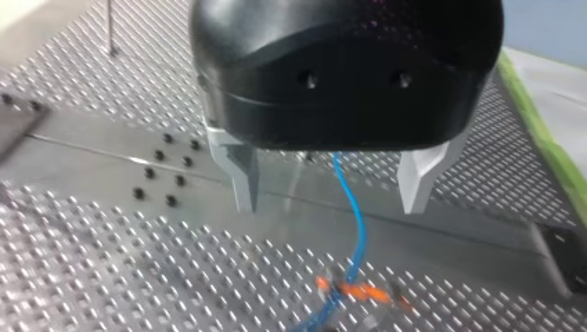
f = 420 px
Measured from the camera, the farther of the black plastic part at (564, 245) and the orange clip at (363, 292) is the black plastic part.
